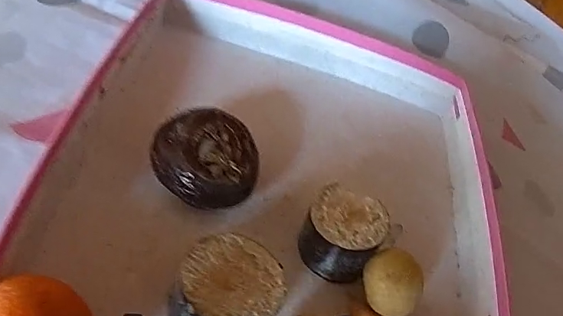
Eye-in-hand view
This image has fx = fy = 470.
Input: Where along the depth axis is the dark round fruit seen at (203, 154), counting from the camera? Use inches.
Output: 7.0 in
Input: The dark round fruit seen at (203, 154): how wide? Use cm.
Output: 4.2 cm
